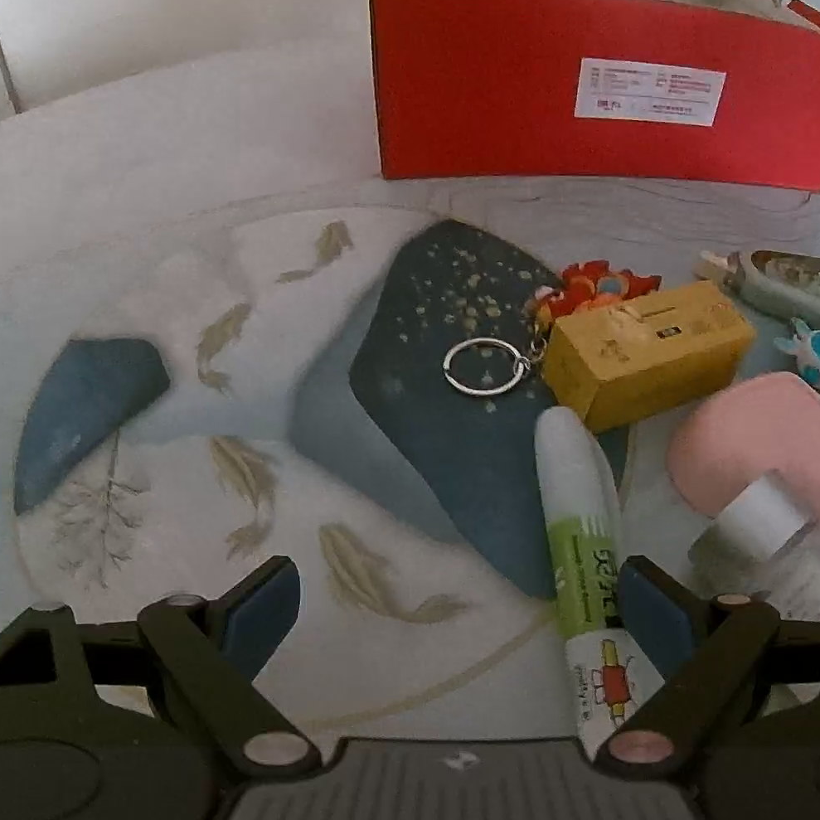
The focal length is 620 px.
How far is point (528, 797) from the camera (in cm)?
5.3
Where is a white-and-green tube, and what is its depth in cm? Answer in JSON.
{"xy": [587, 554], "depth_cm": 16.7}
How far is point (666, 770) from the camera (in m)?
0.055
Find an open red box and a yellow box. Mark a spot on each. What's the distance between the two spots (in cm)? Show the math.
Open red box: at (616, 89), depth: about 27.8 cm
Yellow box: at (649, 355), depth: about 19.6 cm
Difference across the image: about 14.8 cm
Depth difference = 27.8 - 19.6 = 8.2 cm
Straight-line distance = sqrt(difference across the image^2 + depth difference^2) = sqrt(14.8^2 + 8.2^2) = 16.9 cm
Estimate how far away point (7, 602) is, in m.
0.169
